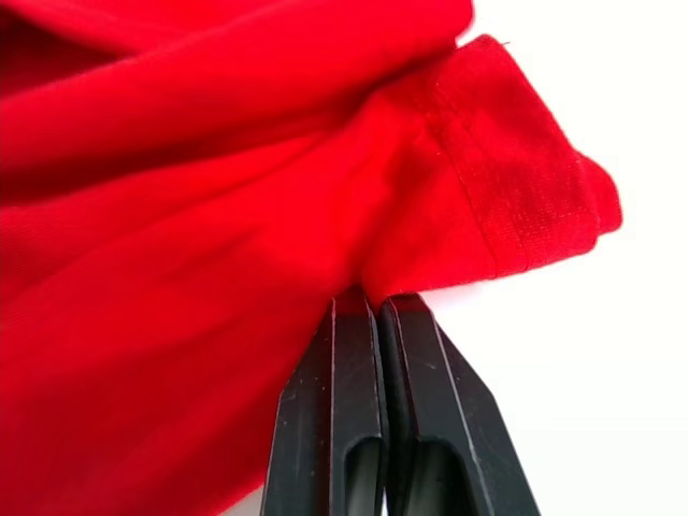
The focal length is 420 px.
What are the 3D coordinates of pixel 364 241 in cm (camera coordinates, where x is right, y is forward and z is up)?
(0.4, 9.1, 0.3)

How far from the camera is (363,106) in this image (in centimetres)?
9.7

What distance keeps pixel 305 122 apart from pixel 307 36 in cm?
1.8

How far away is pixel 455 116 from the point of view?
0.092m

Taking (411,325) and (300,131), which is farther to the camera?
(300,131)

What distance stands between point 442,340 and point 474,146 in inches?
1.70

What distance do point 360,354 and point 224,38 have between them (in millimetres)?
64

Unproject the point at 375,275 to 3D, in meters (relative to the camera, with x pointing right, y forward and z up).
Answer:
(0.006, 0.084, -0.004)

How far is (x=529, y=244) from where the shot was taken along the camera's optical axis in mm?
81

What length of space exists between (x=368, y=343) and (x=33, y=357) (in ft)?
0.227

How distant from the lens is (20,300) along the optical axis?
0.086 meters

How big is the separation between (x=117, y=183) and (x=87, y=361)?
0.123 ft

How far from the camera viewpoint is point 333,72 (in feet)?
0.299

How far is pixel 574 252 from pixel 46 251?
0.107 m

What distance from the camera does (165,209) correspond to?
9.0 centimetres

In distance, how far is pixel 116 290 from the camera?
8.7cm

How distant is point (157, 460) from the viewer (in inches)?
3.29

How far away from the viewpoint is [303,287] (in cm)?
8.9

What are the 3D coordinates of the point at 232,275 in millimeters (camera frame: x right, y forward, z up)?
(-24, 89, -5)
